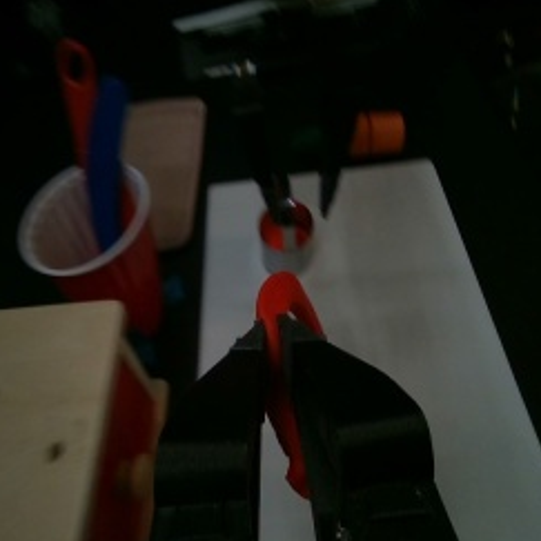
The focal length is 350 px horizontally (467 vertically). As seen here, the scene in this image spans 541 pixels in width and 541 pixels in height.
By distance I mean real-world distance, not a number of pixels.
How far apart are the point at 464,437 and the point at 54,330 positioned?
29.9 cm

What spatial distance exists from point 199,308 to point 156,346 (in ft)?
0.155

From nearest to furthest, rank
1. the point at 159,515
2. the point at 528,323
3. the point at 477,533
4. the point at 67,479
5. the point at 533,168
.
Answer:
the point at 159,515
the point at 67,479
the point at 477,533
the point at 528,323
the point at 533,168

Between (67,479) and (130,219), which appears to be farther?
(130,219)

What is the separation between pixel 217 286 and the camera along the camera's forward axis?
0.348 m

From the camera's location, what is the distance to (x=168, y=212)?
39.8 cm

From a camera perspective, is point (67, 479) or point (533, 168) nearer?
point (67, 479)

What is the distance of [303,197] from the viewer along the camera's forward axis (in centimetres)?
39.5

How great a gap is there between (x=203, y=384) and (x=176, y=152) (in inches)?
15.52

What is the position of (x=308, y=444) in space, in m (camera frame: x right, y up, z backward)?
(0.012, -0.040, -0.107)

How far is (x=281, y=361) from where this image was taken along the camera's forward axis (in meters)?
0.127

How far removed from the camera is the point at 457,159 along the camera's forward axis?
0.403m

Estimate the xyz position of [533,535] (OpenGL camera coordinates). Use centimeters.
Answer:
(17.6, -13.3, -23.2)

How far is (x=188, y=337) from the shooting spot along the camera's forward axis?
1.060 feet

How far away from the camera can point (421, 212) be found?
37.0 cm

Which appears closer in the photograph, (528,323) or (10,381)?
(10,381)

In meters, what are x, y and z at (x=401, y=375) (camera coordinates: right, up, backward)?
(0.110, -0.066, -0.291)

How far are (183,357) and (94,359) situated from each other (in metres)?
0.109

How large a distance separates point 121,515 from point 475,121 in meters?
0.483

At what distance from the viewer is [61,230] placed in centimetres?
27.7

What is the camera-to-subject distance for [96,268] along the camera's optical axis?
24.0 centimetres

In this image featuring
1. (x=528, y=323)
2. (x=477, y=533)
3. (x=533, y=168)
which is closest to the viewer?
(x=477, y=533)

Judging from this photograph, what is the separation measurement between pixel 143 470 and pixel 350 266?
0.227 metres
